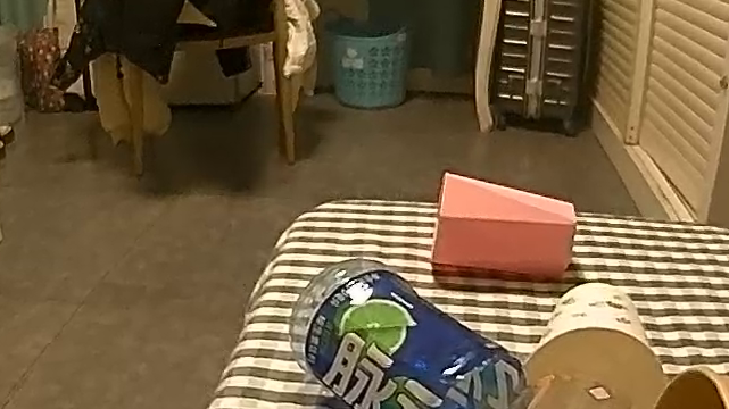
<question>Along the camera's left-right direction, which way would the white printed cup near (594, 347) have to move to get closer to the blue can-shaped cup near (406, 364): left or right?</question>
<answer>Left</answer>
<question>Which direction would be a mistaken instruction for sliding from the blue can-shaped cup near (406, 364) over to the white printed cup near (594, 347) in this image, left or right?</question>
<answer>Left</answer>
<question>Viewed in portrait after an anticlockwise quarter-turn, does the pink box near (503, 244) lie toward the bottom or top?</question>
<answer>Top</answer>
